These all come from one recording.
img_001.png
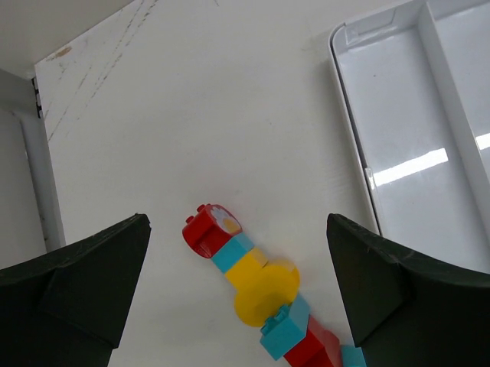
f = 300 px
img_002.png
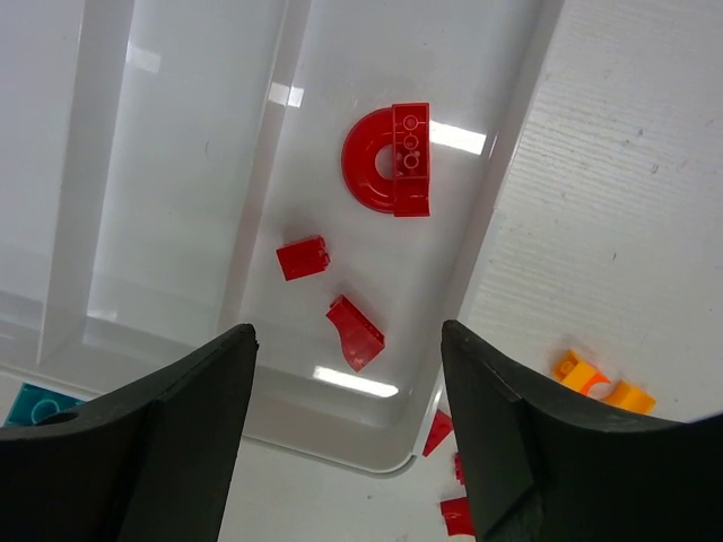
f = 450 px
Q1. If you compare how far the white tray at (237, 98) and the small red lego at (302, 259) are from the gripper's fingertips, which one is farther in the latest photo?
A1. The white tray.

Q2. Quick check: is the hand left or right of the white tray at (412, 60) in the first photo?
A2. Left.

